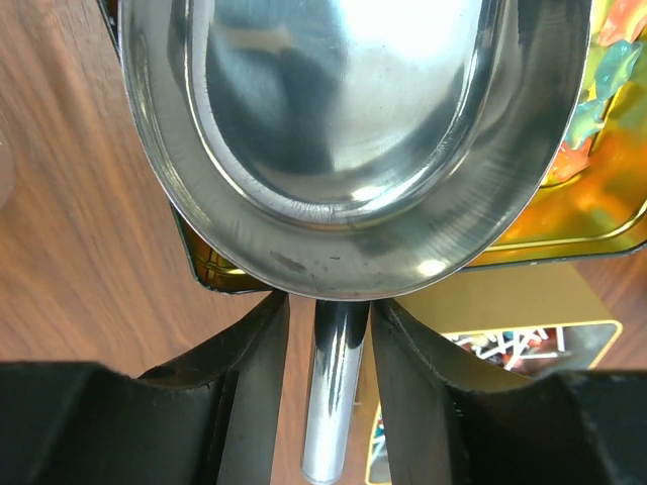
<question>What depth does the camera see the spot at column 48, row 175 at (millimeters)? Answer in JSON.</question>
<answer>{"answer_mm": 164}</answer>
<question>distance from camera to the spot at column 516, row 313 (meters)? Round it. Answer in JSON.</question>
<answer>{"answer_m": 0.19}</answer>
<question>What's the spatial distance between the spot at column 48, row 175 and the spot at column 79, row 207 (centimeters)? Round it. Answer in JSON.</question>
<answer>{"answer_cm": 2}</answer>
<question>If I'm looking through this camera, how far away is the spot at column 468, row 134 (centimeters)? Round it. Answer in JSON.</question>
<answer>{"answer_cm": 13}</answer>
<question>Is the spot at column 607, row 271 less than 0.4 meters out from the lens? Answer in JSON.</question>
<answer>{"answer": true}</answer>
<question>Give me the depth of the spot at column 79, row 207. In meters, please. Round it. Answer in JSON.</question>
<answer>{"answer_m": 0.18}</answer>
